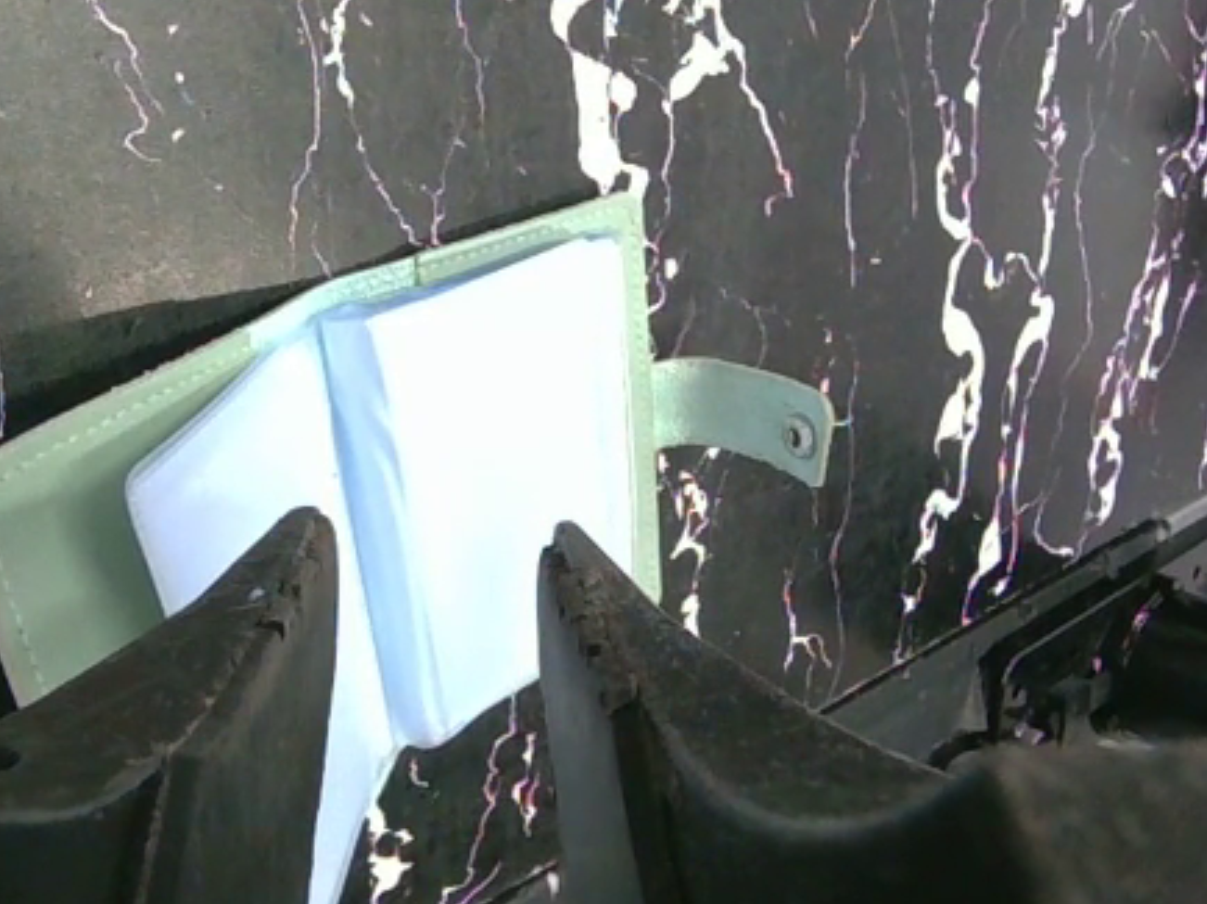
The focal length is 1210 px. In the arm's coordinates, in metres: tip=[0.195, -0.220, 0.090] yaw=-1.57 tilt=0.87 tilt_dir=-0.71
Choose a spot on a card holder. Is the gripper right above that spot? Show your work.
Card holder: at (43, 521)
Going straight down, the gripper lands at: (192, 417)
Error right in the picture ≈ -0.024 m
Error up in the picture ≈ -0.015 m
Picture right, in the arm's axes = (cos(yaw), sin(yaw)) = (cos(-1.57), sin(-1.57)) = (0.001, -1.000)
Picture up, in the arm's axes = (-sin(yaw), cos(yaw)) = (1.000, 0.001)
Move = error right × picture right + error up × picture up = -0.024 × (0.001, -1.000) + (-0.015) × (1.000, 0.001) = (-0.015, 0.024) m
Goal = tip + move = (0.195, -0.220) + (-0.015, 0.024) = (0.180, -0.196) m
Distance to move = √((-0.015)² + 0.024²) = 0.028 m
Lined up (within 0.02 m)? 0.028 ≥ 0.02, so no
